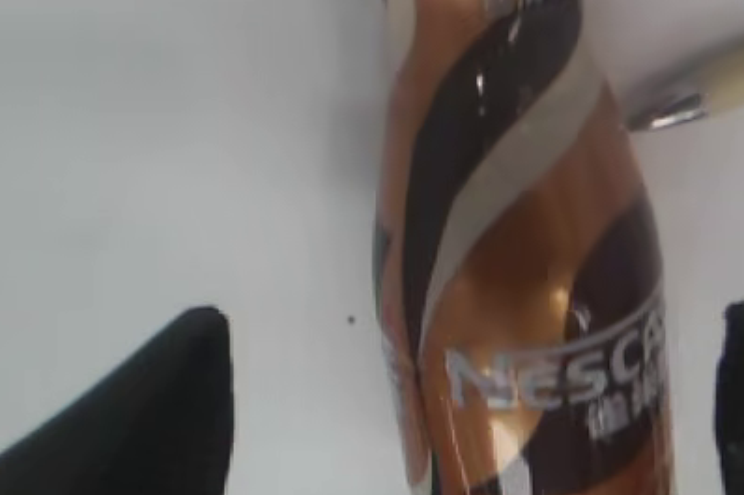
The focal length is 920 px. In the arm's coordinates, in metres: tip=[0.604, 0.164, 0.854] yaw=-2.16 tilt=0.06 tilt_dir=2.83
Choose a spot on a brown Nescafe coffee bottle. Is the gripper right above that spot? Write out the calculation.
Brown Nescafe coffee bottle: at (522, 311)
Spot straight below the gripper: (471, 226)
Error right in the picture ≈ 0.009 m
Error up in the picture ≈ -0.015 m
Picture right, in the arm's axes = (cos(yaw), sin(yaw)) = (cos(-2.16), sin(-2.16)) = (-0.556, -0.831)
Picture up, in the arm's axes = (-sin(yaw), cos(yaw)) = (0.831, -0.556)
Move = error right × picture right + error up × picture up = 0.009 × (-0.556, -0.831) + (-0.015) × (0.831, -0.556) = (-0.017, 0.001) m
New position = tip + move = (0.604, 0.164) + (-0.017, 0.001) = (0.587, 0.165) m
Length of the move = √((-0.017)² + 0.001²) = 0.017 m
Lined up (within 0.02 m)? 0.017 < 0.02, so yes
